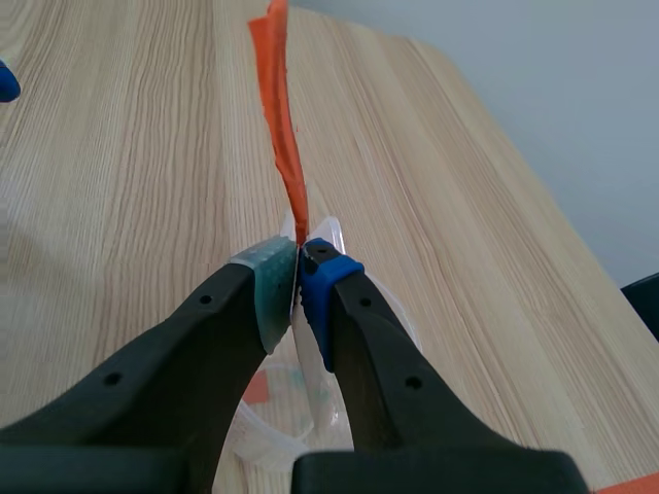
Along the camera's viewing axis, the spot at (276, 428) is 225 millimeters out.
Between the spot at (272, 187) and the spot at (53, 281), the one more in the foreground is the spot at (53, 281).
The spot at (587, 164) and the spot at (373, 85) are 365 millimeters apart.
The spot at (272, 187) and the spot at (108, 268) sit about 142 millimeters from each other.
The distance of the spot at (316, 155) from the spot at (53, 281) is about 240 millimeters.
